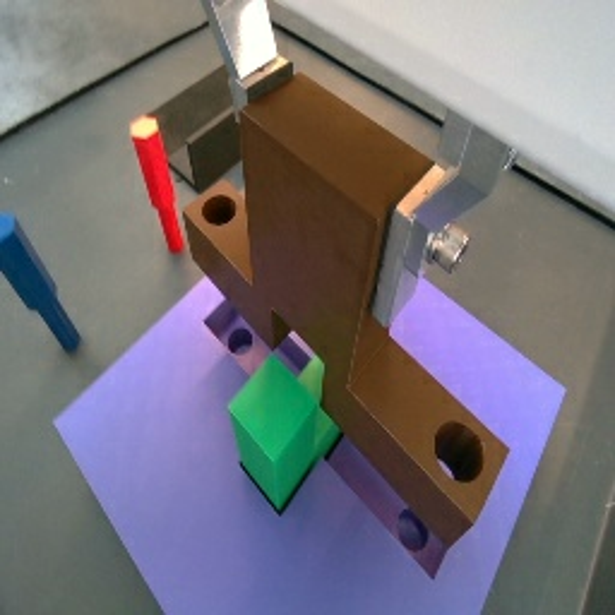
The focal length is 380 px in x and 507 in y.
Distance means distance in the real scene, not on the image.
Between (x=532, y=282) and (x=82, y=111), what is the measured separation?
54.2 centimetres

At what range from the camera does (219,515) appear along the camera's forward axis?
0.671 feet

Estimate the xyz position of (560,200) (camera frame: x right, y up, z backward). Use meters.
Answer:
(0.284, 0.090, -0.405)

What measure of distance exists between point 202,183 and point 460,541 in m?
0.339

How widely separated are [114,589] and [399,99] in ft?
1.623

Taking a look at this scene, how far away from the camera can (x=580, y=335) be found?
1.068 feet

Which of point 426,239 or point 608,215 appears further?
point 608,215

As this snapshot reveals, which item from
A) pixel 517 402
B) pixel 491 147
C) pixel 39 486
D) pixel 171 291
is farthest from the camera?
pixel 171 291

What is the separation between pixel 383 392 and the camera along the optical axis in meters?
0.166

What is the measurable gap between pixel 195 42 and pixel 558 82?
612 millimetres

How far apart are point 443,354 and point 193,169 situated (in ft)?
0.913

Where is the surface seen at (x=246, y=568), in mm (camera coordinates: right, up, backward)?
(-28, -100, -193)

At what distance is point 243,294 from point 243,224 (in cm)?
3.2

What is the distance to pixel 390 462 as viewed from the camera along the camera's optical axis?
0.547ft

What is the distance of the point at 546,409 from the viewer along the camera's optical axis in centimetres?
23.5

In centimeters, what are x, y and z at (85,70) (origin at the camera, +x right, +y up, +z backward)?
(-28.2, 23.6, -48.9)

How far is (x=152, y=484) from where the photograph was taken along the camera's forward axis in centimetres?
21.2

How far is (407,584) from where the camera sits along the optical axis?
0.190m

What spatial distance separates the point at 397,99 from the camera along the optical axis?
494mm

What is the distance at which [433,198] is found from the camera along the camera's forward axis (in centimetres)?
10.1

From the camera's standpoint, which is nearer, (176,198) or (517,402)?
(517,402)

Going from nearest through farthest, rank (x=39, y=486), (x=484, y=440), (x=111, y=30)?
(x=484, y=440) < (x=39, y=486) < (x=111, y=30)

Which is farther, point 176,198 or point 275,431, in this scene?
point 176,198
